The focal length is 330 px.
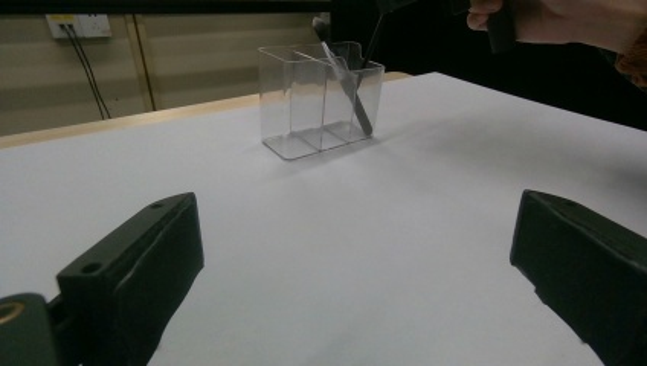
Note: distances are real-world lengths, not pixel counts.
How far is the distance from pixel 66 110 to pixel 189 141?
3.829 feet

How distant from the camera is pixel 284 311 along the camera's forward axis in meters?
0.193

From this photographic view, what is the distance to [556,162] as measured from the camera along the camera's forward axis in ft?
1.260

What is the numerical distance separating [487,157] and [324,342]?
0.989 ft

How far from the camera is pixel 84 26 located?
1129mm

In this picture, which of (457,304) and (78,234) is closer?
(457,304)

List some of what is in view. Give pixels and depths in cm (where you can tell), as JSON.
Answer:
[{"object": "clear plastic organizer", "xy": [305, 107]}, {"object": "thin flat-headed brush", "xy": [373, 40]}, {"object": "dark round-headed brush", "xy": [354, 96], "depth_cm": 35.3}]

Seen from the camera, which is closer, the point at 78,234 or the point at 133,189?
the point at 78,234

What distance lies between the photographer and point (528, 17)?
33.9cm

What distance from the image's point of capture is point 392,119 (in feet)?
1.510

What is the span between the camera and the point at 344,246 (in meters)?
0.243

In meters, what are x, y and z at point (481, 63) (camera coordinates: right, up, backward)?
(0.523, 0.400, -1.094)

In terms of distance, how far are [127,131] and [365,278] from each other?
31.8 centimetres

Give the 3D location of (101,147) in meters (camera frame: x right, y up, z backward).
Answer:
(-0.231, 0.038, -0.341)

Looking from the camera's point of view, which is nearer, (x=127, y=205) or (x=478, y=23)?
(x=127, y=205)

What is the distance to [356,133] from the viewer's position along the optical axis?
0.382 meters

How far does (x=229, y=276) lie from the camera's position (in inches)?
8.36

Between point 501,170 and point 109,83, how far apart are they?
1.399 m
